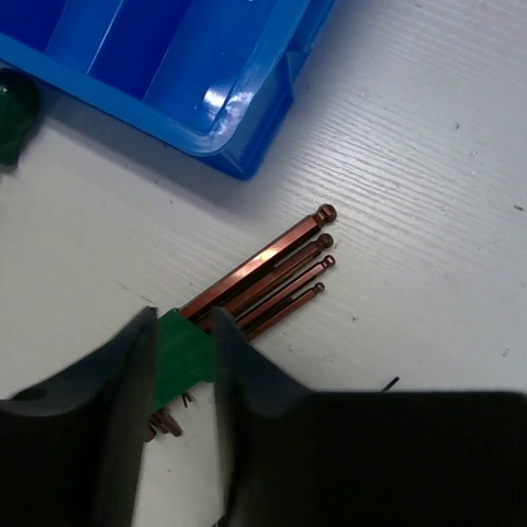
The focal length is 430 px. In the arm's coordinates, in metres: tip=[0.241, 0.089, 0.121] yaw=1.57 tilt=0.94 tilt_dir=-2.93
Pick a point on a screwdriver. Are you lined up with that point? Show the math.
Screwdriver: at (10, 99)
Going straight down, the gripper lands at: (240, 303)
Error right in the picture ~ -0.144 m
Error up in the picture ~ 0.127 m
Picture right, in the arm's axes = (cos(yaw), sin(yaw)) = (cos(1.57), sin(1.57)) = (0.001, 1.000)
Picture up, in the arm's axes = (-sin(yaw), cos(yaw)) = (-1.000, 0.001)
Move = error right * picture right + error up * picture up = -0.144 * (0.001, 1.000) + 0.127 * (-1.000, 0.001) = (-0.127, -0.144) m
Target = tip + move = (0.241, 0.089) + (-0.127, -0.144) = (0.114, -0.055) m
Distance to move = sqrt((-0.127)**2 + (-0.144)**2) = 0.192 m
Lined up (within 0.02 m)? 0.192 >= 0.02, so no
